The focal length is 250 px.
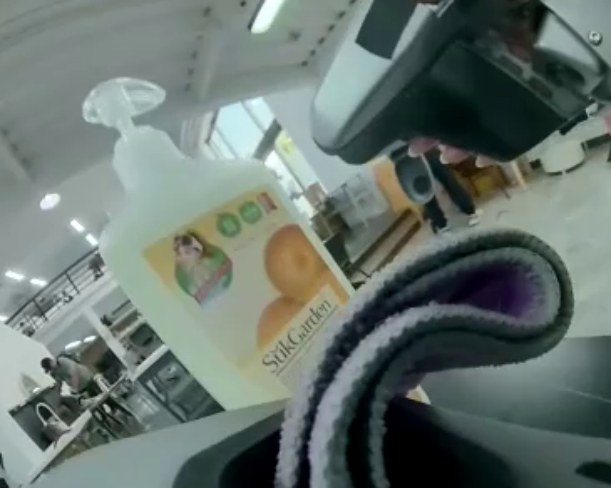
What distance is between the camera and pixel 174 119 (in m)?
2.568

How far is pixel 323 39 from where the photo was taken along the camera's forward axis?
3.210 meters

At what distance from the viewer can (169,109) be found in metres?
2.528

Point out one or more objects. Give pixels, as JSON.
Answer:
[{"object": "cloth", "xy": [432, 345]}, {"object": "soap dispenser", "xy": [225, 281]}]

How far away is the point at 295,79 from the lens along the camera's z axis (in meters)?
3.576

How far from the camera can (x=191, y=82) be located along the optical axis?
2.509m

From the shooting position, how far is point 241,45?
2.485m

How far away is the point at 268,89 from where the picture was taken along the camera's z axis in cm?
329.1
